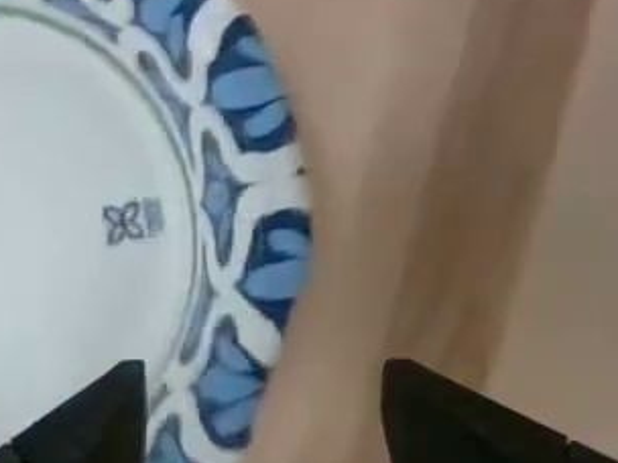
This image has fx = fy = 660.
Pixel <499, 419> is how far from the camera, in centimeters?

8.5 cm

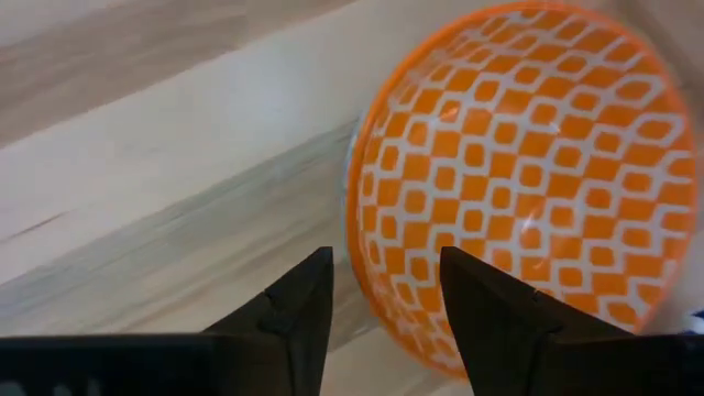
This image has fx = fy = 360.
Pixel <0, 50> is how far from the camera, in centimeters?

15.5 cm

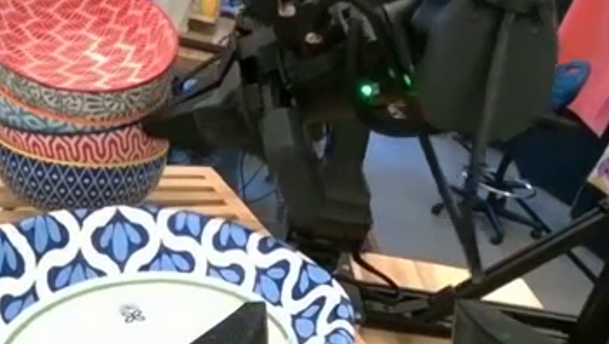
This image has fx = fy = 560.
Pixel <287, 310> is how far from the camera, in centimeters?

28.4 cm

